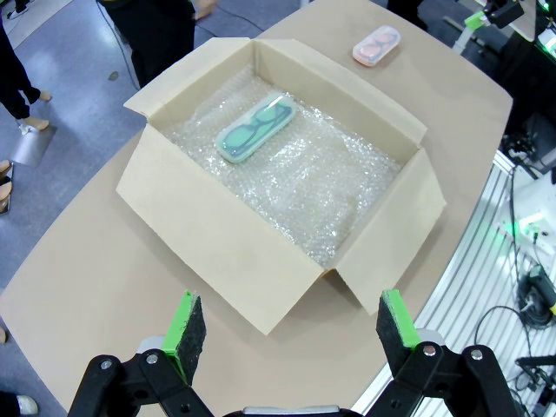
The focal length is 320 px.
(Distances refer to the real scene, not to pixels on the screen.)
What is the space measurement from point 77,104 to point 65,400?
1853 mm

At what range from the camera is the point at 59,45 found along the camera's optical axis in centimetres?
184.5

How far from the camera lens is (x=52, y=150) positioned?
4.982 feet

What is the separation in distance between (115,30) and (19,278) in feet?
7.237

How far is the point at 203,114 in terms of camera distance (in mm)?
553

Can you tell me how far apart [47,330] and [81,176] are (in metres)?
1.312

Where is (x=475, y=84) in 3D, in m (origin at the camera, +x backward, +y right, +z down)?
(-0.659, 0.514, -0.334)

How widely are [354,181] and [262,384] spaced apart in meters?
0.363

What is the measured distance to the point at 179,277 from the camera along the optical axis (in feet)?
1.543

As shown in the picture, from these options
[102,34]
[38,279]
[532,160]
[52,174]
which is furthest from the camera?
[102,34]

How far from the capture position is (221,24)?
75.64 inches

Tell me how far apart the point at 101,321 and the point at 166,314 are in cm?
11.8

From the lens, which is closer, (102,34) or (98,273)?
(98,273)

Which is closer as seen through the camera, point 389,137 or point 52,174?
point 389,137

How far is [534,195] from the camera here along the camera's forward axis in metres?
0.623

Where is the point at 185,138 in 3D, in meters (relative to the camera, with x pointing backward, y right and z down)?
(-0.537, -0.165, -0.134)

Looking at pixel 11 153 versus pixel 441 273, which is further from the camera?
pixel 11 153

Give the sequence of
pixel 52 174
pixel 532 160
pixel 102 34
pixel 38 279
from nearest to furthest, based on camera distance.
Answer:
pixel 38 279 → pixel 52 174 → pixel 532 160 → pixel 102 34

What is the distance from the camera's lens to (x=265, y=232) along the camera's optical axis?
0.402m

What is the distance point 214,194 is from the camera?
42.0 cm

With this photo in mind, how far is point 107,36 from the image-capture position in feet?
6.094

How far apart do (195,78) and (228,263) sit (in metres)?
0.314

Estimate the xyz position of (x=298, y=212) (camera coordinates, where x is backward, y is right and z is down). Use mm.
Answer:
(-503, 33, -1)
